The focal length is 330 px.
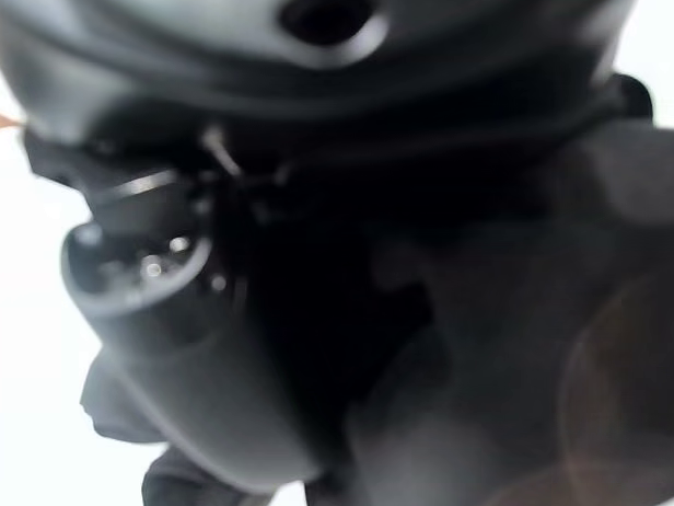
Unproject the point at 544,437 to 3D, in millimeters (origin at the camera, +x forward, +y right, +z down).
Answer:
(64, 42, 37)

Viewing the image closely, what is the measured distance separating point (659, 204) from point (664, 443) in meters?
0.048

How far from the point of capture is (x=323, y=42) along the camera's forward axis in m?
0.045

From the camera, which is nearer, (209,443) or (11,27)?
(11,27)

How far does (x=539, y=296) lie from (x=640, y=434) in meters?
0.031

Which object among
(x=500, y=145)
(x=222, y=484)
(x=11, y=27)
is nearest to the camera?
(x=11, y=27)

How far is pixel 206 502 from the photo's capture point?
0.121 metres

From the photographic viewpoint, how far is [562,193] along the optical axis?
0.076 m

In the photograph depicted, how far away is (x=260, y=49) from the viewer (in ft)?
0.145

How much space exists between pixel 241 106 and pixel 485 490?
3.31 inches

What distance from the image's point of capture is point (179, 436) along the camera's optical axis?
6.7cm

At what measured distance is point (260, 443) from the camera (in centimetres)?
6.8

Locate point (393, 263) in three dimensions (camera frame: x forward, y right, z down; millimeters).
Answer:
(78, 13, 3)

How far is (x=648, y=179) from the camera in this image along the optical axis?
72 mm

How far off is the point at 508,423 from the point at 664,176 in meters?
0.063

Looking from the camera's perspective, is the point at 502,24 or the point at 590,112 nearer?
the point at 502,24

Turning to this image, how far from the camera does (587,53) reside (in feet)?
0.174

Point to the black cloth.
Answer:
(538, 320)
